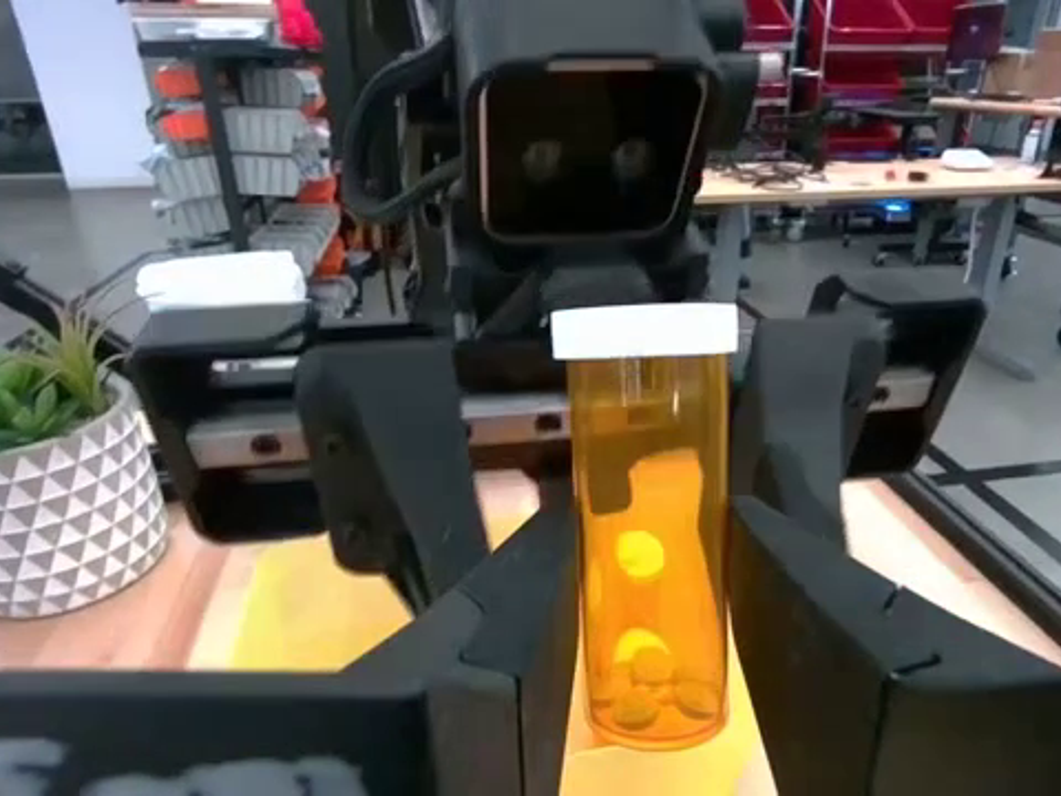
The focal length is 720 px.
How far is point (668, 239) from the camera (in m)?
0.168
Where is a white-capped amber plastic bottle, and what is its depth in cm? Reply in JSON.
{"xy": [646, 352], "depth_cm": 9.4}
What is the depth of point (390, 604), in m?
0.471
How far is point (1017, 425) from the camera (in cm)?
250.0
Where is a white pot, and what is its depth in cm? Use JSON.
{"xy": [40, 511], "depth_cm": 43.9}
